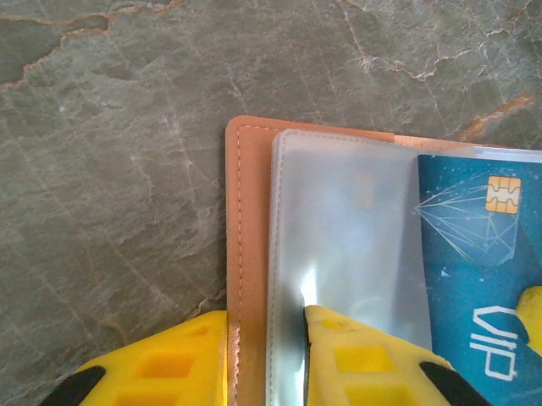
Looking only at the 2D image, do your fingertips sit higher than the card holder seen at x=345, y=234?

No.

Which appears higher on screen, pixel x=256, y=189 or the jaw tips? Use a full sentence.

Pixel x=256, y=189 is higher in the shot.

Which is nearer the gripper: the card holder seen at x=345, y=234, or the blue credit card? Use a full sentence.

Looking at the card holder seen at x=345, y=234 and the blue credit card, the one closer to the robot's fingers is the card holder.

